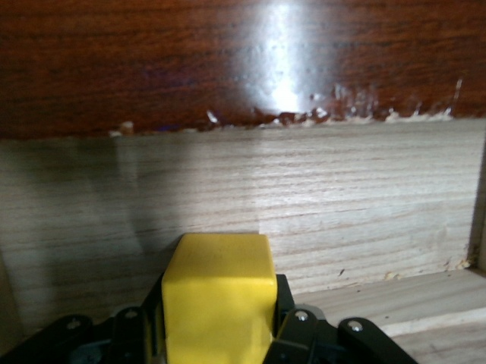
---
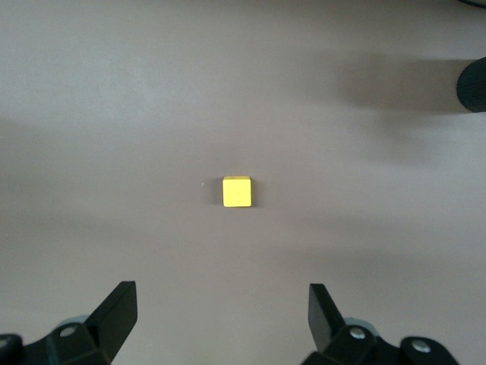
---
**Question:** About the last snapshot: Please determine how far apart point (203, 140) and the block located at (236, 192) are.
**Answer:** about 12.4 centimeters

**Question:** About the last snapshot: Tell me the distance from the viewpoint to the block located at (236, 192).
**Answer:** about 52.9 centimeters

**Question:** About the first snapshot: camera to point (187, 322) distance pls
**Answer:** about 13.0 centimeters

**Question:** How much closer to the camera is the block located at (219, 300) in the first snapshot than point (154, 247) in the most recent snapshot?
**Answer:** 47.0 centimeters

